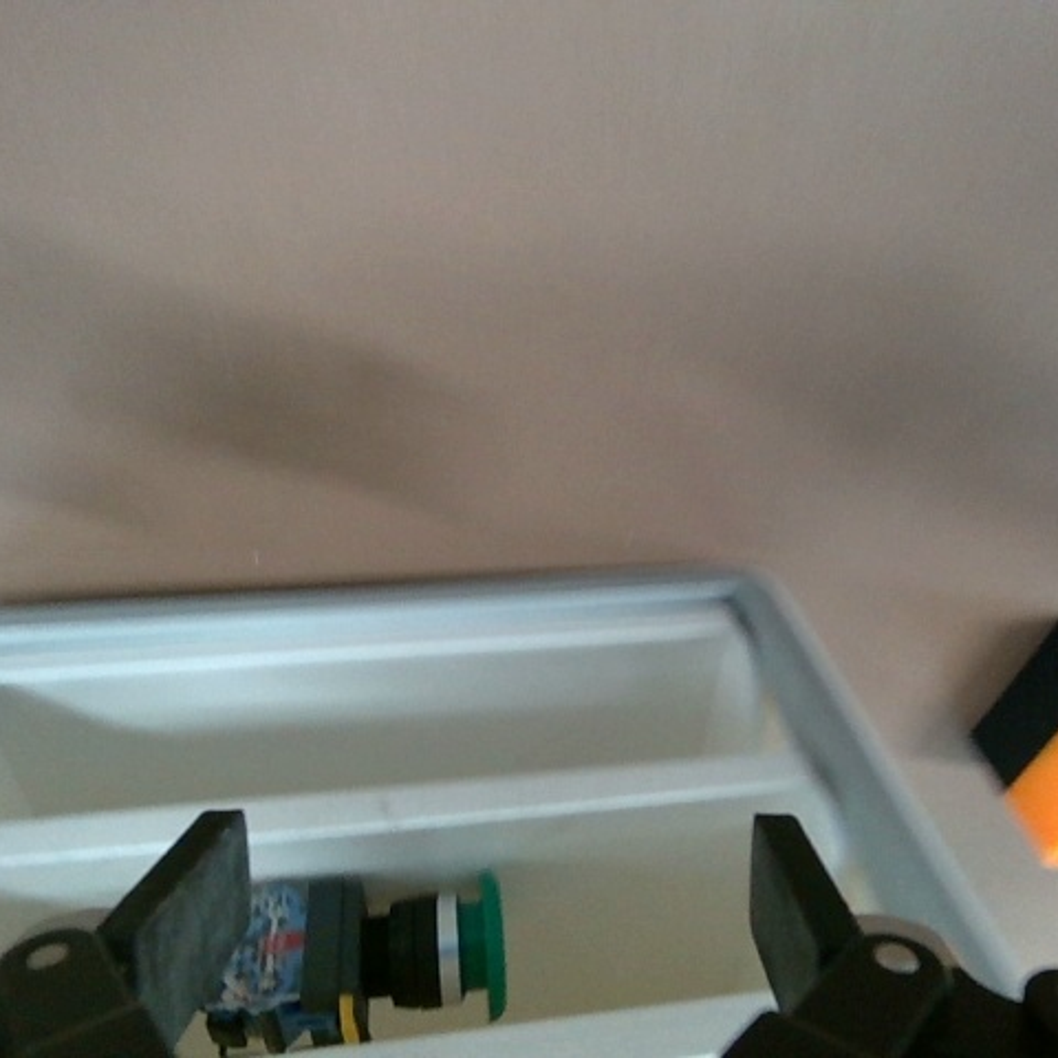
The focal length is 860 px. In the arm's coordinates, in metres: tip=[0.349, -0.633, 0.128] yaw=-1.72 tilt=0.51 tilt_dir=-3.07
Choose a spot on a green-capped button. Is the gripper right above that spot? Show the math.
Green-capped button: at (373, 955)
Spot straight below the gripper: (467, 500)
Gap right in the picture ≈ -0.035 m
Gap up in the picture ≈ -0.073 m
Picture right, in the arm's axes = (cos(yaw), sin(yaw)) = (cos(-1.72), sin(-1.72)) = (-0.149, -0.989)
Picture up, in the arm's axes = (-sin(yaw), cos(yaw)) = (0.989, -0.149)
Move = gap right × picture right + gap up × picture up = -0.035 × (-0.149, -0.989) + (-0.073) × (0.989, -0.149) = (-0.067, 0.045) m
Goal = tip + move = (0.349, -0.633) + (-0.067, 0.045) = (0.282, -0.588) m
Distance to move = √((-0.067)² + 0.045²) = 0.081 m
Lined up (within 0.02 m)? 0.081 ≥ 0.02, so no
